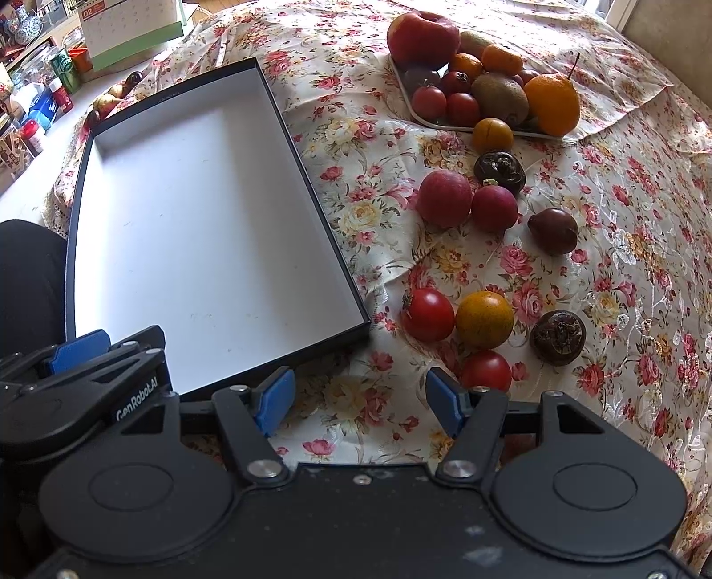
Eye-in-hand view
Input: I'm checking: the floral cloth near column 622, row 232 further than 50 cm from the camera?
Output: no
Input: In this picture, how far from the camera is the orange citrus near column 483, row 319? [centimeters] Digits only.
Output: 19.7
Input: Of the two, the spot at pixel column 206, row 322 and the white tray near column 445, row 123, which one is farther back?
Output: white tray near column 445, row 123
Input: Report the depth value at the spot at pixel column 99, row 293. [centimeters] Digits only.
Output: 22.5
